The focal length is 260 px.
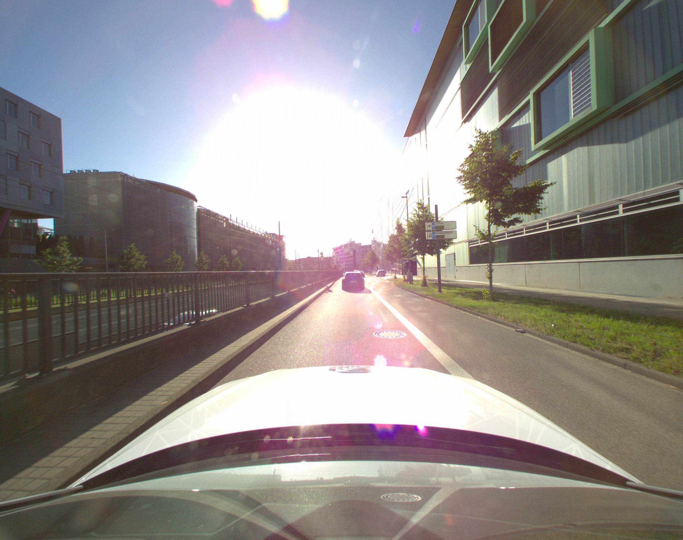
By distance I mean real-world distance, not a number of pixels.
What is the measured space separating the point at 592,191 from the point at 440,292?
8144 mm

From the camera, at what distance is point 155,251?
6343 centimetres

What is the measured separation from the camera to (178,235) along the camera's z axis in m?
68.4

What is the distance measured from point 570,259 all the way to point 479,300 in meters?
6.15

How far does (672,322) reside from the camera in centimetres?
551

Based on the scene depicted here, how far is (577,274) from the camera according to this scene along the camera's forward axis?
12308 mm

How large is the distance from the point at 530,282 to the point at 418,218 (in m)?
8.28

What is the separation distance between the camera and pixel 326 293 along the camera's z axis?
16907 millimetres

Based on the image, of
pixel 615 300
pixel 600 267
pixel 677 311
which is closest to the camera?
pixel 677 311

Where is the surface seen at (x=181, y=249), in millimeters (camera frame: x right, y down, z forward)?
(-44593, -5079, 69179)

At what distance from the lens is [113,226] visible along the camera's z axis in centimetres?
5204

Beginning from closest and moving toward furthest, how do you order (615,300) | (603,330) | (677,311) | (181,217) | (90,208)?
1. (603,330)
2. (677,311)
3. (615,300)
4. (90,208)
5. (181,217)

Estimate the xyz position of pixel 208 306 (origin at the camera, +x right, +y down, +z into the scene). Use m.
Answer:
(-2.93, 0.79, 5.41)

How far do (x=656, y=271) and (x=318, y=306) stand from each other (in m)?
12.5

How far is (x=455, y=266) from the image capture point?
26.7 m

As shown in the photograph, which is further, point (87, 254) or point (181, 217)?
point (181, 217)

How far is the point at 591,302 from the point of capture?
8630 mm

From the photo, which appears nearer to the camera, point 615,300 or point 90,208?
point 615,300

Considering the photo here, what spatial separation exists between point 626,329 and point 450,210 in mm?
24022

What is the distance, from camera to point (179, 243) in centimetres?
6832

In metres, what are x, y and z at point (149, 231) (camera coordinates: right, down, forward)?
(-45.58, -8.57, 59.28)

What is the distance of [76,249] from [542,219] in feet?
232

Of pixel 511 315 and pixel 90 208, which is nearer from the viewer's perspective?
pixel 511 315
